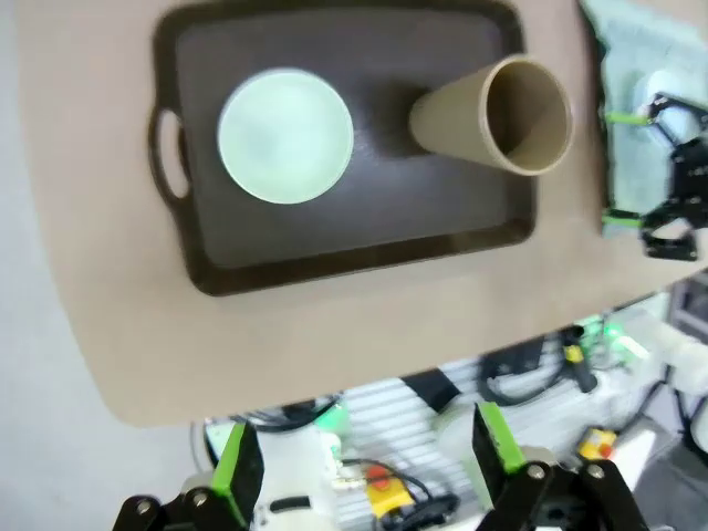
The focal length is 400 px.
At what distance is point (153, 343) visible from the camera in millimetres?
401

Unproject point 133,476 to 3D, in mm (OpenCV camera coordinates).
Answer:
(-880, 832, 1341)

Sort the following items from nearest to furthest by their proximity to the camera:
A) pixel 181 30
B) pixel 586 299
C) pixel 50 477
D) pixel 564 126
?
pixel 564 126, pixel 181 30, pixel 586 299, pixel 50 477

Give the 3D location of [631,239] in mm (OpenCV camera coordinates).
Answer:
(491, -59, 574)

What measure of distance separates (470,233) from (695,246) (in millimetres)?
257

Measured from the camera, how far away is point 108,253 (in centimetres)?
35.8

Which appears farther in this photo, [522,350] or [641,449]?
[641,449]

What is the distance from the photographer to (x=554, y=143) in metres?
0.28

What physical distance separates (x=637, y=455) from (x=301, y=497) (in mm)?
1054

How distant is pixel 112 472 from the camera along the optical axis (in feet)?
4.31

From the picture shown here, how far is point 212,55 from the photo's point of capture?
328 mm

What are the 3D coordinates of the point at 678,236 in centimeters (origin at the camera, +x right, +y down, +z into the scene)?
(61.8, -7.0, 56.5)

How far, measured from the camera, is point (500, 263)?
49.9cm

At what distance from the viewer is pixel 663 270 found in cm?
59.3

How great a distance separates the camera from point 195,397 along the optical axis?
1.429 ft

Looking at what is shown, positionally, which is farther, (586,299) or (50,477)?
(50,477)

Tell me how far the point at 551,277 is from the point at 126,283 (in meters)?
0.55

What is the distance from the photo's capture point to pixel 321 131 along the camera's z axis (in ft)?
1.17

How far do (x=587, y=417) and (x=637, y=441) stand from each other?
0.24m

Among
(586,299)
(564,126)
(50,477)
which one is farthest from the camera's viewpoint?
(50,477)

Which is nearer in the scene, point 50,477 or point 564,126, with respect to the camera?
point 564,126

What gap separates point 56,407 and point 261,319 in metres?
1.35

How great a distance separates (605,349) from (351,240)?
2.283ft
